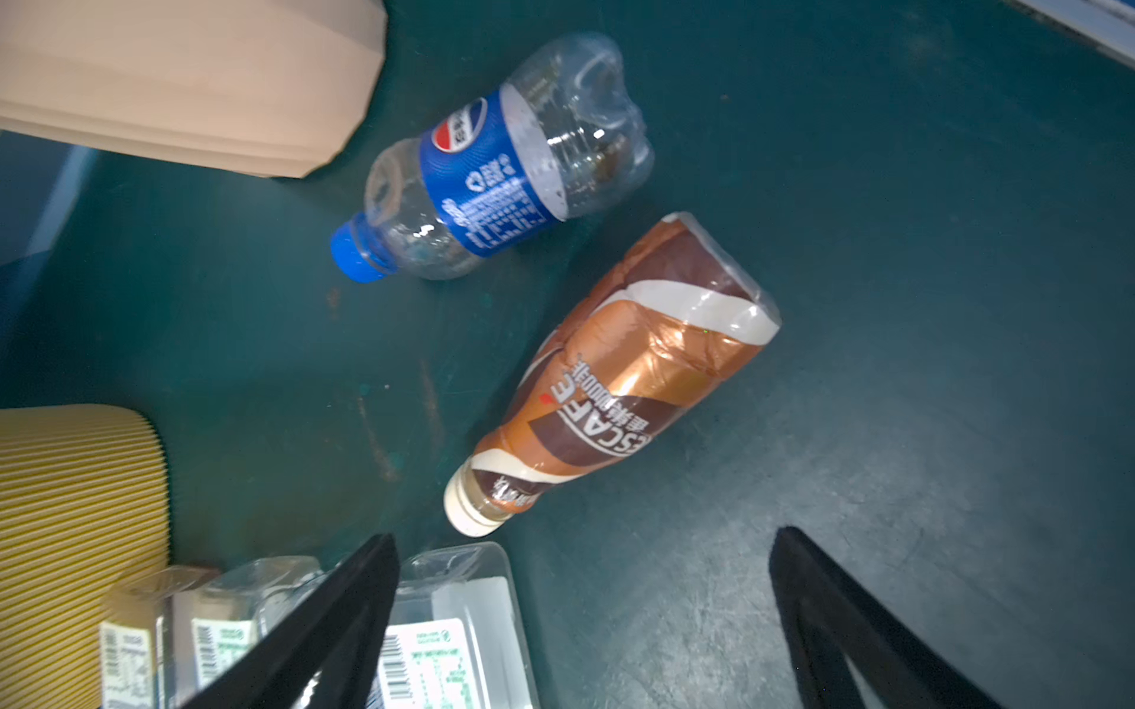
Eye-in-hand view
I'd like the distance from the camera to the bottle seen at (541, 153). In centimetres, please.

15.0 cm.

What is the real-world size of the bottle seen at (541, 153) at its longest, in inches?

6.0 in.

